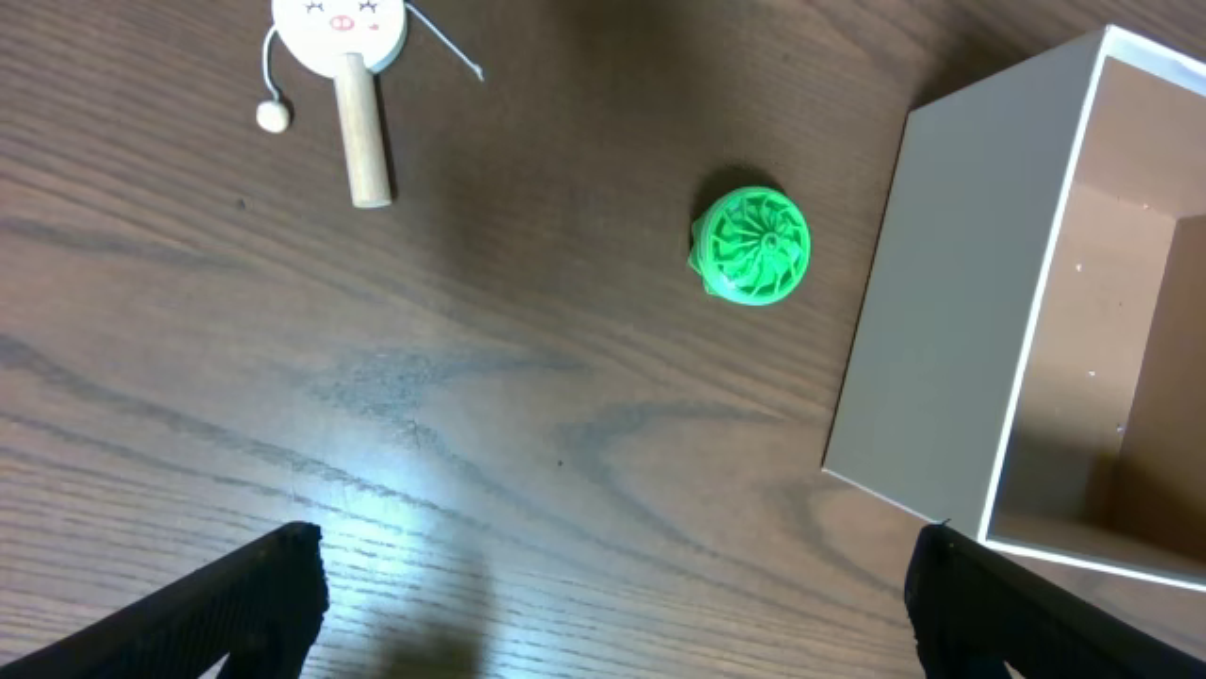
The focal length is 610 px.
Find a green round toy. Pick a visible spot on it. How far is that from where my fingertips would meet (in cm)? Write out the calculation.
Where the fingertips would meet: at (602, 557), depth ≈ 9.5 cm
Green round toy: at (750, 248), depth ≈ 26.4 cm
Forward = object depth − fingertip depth = 26.4 − 9.5 = 16.9 cm
Right of the fingertips ≈ 6.2 cm
Down from the fingertips ≈ -7.4 cm
Total distance = √(forward² + right² + down²) = √(16.9² + 6.2² + (-7.4)²) = 19.5 cm
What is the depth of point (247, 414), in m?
0.251
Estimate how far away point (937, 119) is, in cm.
28.6
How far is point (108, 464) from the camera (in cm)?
24.2
